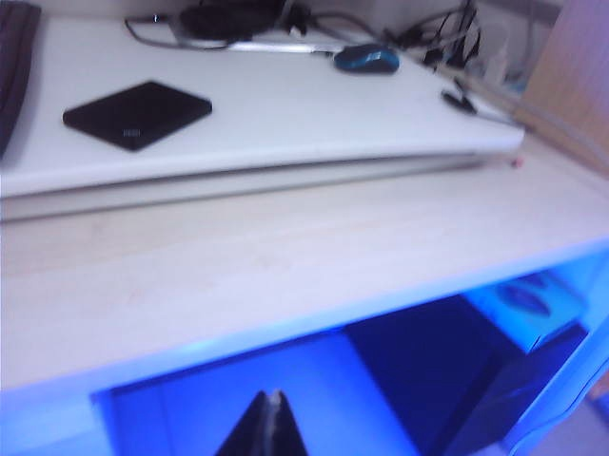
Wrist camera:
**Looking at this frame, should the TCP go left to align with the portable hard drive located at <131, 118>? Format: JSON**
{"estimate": true}

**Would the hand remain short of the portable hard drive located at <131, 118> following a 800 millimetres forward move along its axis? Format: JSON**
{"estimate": false}

